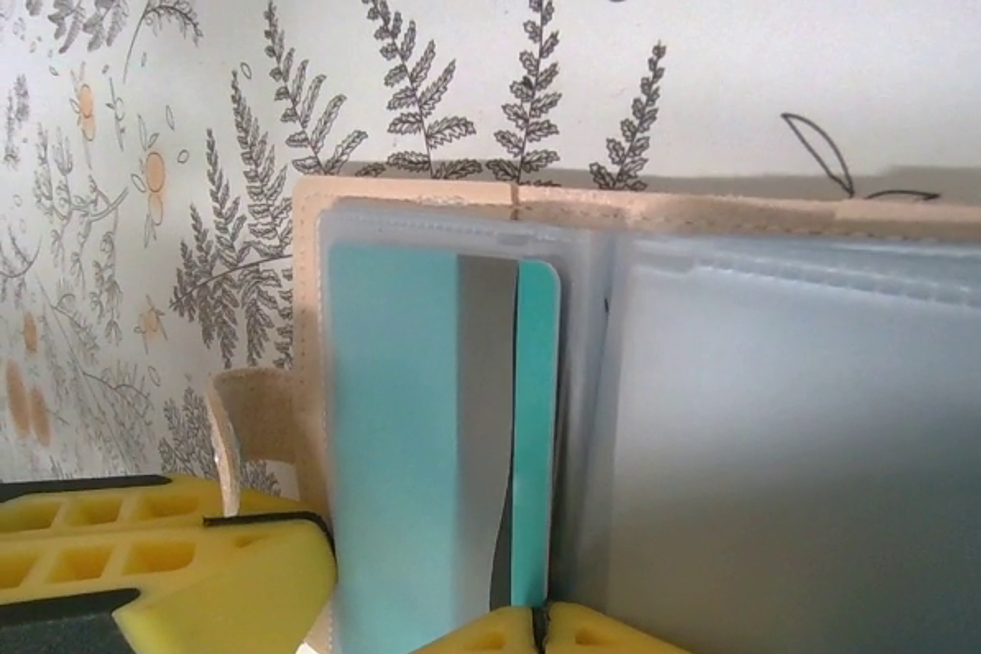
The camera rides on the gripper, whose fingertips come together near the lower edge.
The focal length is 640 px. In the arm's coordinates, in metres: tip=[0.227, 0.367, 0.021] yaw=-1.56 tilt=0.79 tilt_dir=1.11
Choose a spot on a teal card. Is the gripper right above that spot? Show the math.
Teal card: at (386, 411)
Going straight down, the gripper lands at: (550, 631)
Gap right in the image ≈ -0.033 m
Gap up in the image ≈ 0.031 m
Image right, in the arm's axes = (cos(yaw), sin(yaw)) = (cos(-1.56), sin(-1.56)) = (0.011, -1.000)
Image up, in the arm's axes = (-sin(yaw), cos(yaw)) = (1.000, 0.011)
Move = gap right * image right + gap up * image up = -0.033 * (0.011, -1.000) + 0.031 * (1.000, 0.011) = (0.031, 0.033) m
Goal = tip + move = (0.227, 0.367) + (0.031, 0.033) = (0.258, 0.400) m
Distance to move = sqrt(0.031^2 + 0.033^2) = 0.045 m
Lined up (within 0.02 m)? 0.045 >= 0.02, so no
